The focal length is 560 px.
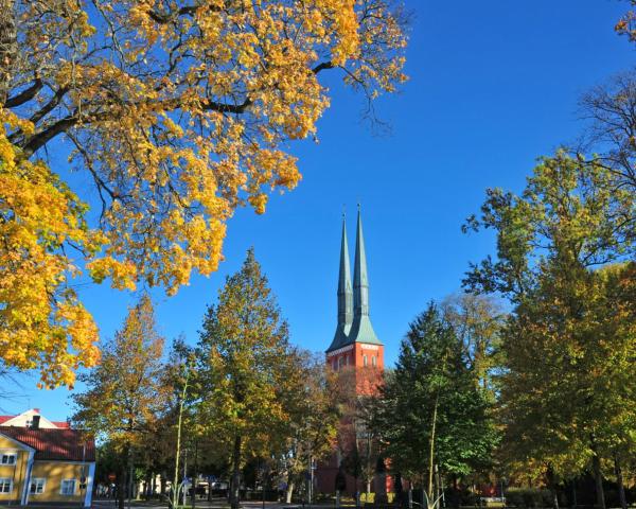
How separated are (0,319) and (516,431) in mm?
20346

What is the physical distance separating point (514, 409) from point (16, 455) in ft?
133

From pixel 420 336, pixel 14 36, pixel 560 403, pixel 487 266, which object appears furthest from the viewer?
pixel 420 336

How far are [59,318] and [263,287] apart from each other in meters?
25.0

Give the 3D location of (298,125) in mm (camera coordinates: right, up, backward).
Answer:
(-277, 1816, -7934)

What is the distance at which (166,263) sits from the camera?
7562 millimetres

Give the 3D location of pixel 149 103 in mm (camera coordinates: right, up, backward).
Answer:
(-2161, 1942, -7234)

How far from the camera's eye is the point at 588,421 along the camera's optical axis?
19.8 m

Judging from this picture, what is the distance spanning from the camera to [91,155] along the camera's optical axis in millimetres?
8453

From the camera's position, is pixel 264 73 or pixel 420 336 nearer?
pixel 264 73

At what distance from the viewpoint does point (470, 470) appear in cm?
2977

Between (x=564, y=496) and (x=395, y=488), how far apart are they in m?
11.2

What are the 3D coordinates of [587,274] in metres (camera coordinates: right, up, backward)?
(11.18, -0.81, -23.31)

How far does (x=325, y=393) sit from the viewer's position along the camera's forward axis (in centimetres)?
4884

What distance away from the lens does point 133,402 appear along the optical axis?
3156 cm

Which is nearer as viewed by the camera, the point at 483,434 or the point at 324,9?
the point at 324,9

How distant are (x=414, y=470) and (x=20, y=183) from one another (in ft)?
96.8

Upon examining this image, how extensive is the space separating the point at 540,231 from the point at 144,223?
899 inches

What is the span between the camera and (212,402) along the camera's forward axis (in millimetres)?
27422

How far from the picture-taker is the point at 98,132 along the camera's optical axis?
26.5 feet

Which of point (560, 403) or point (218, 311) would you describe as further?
point (218, 311)

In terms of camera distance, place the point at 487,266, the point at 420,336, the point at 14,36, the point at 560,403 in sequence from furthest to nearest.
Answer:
the point at 420,336
the point at 487,266
the point at 560,403
the point at 14,36

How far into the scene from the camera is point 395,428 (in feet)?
104
